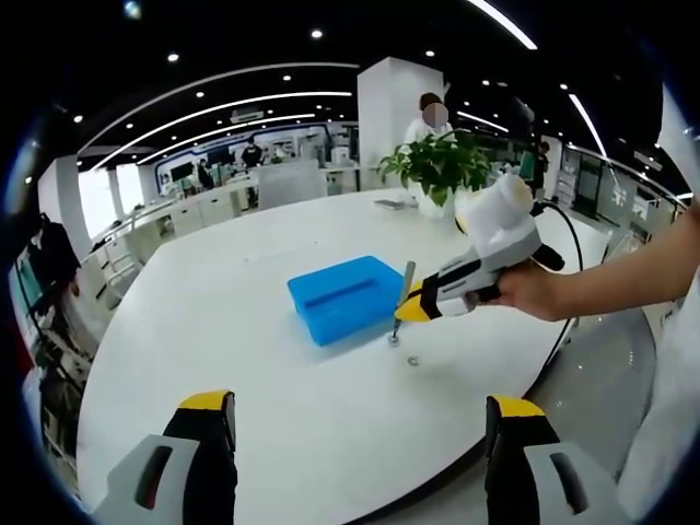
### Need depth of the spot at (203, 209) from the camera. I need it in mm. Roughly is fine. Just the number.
1943

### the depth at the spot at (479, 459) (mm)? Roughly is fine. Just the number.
168

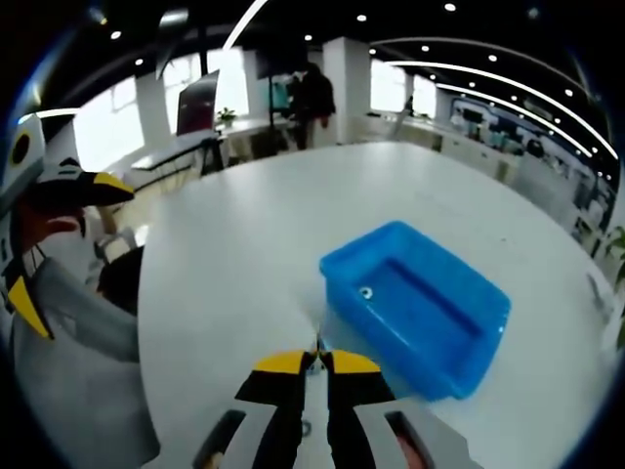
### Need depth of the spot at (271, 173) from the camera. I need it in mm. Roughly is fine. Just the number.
530

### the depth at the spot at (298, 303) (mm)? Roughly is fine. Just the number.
214

